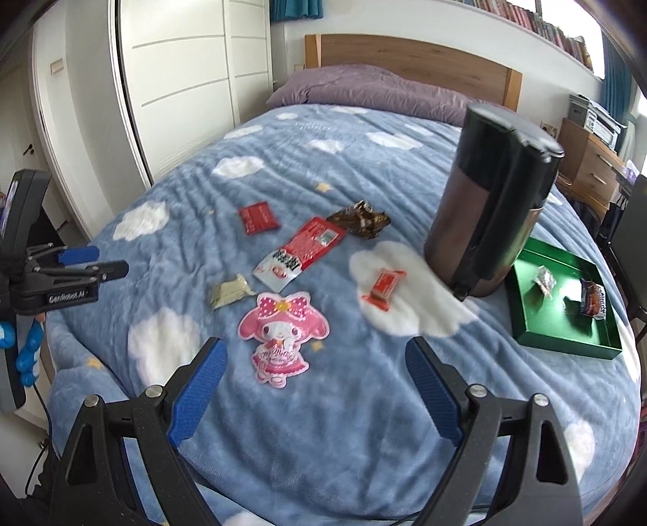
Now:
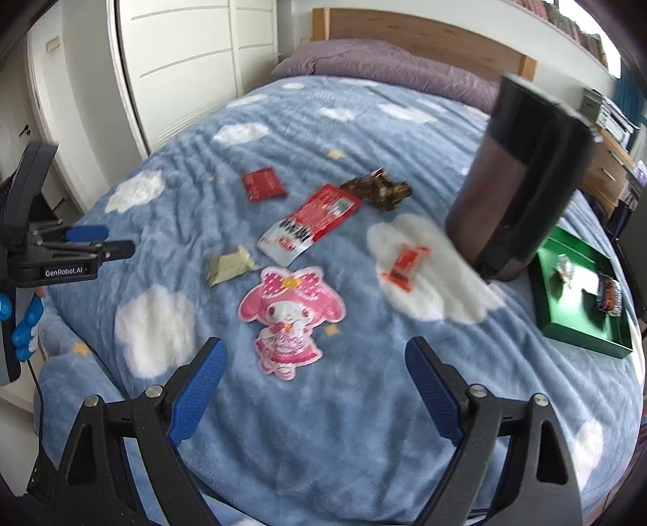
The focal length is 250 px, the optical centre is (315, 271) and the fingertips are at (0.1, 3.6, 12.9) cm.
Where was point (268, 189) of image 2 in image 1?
[262, 223]
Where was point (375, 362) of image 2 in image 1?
[355, 372]
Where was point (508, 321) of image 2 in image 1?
[482, 332]
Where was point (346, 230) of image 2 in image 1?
[331, 259]
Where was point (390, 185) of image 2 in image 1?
[371, 216]
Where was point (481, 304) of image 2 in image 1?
[453, 319]
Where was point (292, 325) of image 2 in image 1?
[283, 341]
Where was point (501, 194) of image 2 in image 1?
[468, 218]
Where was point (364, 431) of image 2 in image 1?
[346, 431]
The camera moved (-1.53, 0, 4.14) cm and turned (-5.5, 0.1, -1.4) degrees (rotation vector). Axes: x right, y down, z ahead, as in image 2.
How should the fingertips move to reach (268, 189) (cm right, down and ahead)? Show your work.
Same point in image 1: (262, 223)
Lens distortion: small
Corrected for the turn = (262, 223) rotated by (5.5, -0.1, 1.4) degrees = (262, 196)
Parallax in y = 196 - 189 = 7 px, too small to triangulate
Depth: about 33.6 cm
Right of the camera: about -6.7 cm
Down from the camera: about -11.5 cm
Offset = (right, down, depth) - fingertips = (-6.7, -11.5, 33.6) - (0.1, 3.6, 12.9) = (-6.8, -15.1, 20.7) cm
If I closed now, would that point be between the fingertips? no
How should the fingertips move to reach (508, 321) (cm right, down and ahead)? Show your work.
Same point in image 1: (482, 332)
Lens distortion: too large to triangulate
Depth: about 21.1 cm
Right of the camera: about 21.4 cm
Down from the camera: about 5.5 cm
Offset = (right, down, depth) - fingertips = (21.4, 5.5, 21.1) - (0.1, 3.6, 12.9) = (21.3, 1.9, 8.2) cm
If I closed now, would that point be between the fingertips? no
